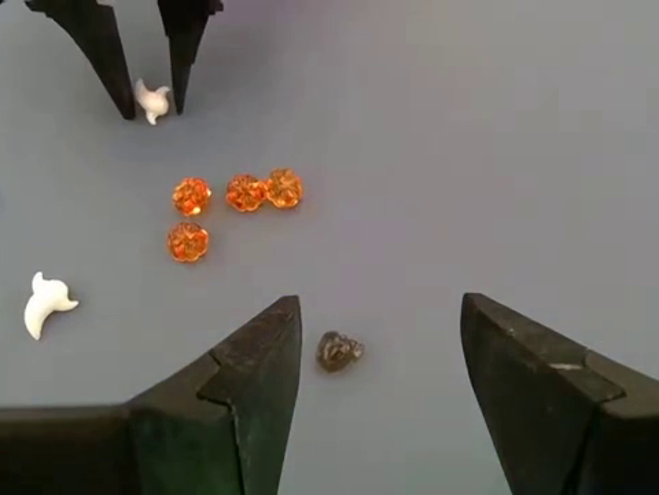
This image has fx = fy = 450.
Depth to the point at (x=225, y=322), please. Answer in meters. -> It's roughly 0.245 m from the lens.
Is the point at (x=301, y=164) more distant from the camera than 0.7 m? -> No
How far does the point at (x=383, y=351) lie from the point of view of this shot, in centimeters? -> Around 23.9 cm.
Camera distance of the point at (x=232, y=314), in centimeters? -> Roughly 24.7 cm.
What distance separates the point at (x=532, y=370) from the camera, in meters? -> The depth is 0.073 m.
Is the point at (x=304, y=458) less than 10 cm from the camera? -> No
